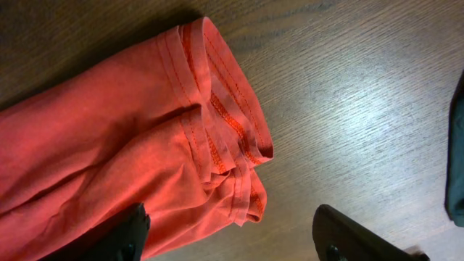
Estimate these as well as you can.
Before approaching the orange-red cloth near (146, 133), the arm must first move six centimetres left and zero centimetres up.
Looking down the gripper's axis, the fingertips are behind the orange-red cloth near (146, 133) by seven centimetres.
